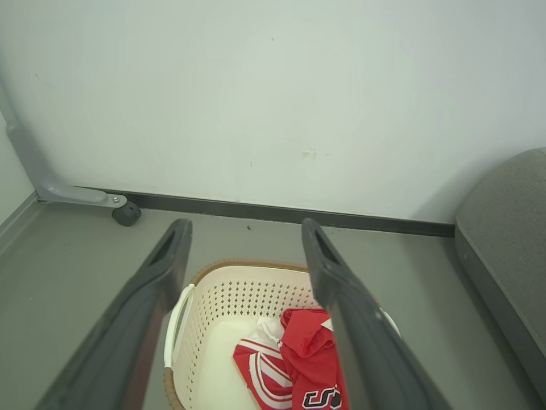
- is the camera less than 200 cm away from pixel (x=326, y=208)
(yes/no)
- Yes
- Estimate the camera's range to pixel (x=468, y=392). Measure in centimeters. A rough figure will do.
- I'd estimate 51 cm.
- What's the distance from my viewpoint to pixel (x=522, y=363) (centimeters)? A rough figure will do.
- About 52 cm from the camera.
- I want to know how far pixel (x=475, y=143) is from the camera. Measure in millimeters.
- About 634 mm from the camera.
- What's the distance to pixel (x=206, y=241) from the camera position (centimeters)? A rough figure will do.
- Roughly 66 cm.
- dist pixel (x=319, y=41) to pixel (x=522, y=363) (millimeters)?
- 701 mm
